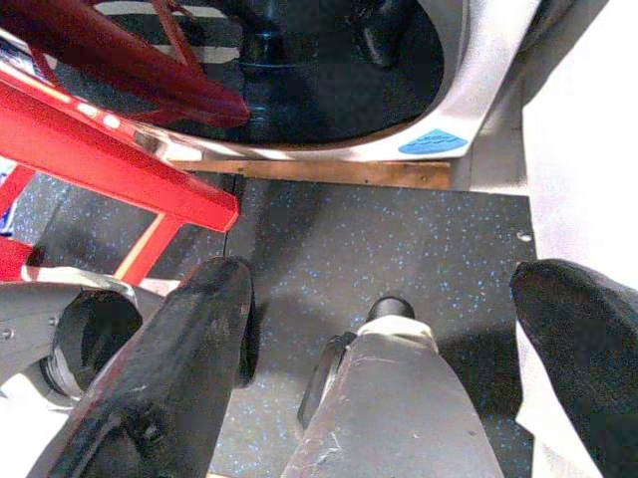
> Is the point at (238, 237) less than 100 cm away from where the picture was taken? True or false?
True
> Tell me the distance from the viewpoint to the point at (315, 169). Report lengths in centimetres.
Roughly 69.9 cm.
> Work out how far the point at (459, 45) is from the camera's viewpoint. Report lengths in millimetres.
Close to 309 mm.
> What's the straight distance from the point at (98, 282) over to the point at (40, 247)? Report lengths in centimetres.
That's roughly 57.0 cm.
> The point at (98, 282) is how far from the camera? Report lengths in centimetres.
Its depth is about 35.4 cm.
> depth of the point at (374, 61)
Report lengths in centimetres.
I'd estimate 54.2 cm.
